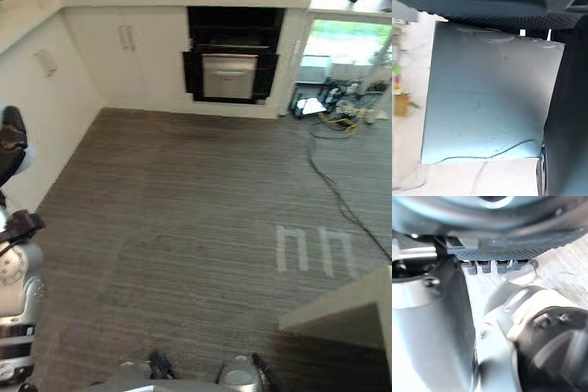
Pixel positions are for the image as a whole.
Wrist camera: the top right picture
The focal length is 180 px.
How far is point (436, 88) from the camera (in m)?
0.076
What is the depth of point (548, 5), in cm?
5.4
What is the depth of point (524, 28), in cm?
8.8
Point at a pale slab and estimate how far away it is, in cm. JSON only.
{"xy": [489, 93], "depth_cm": 8.0}
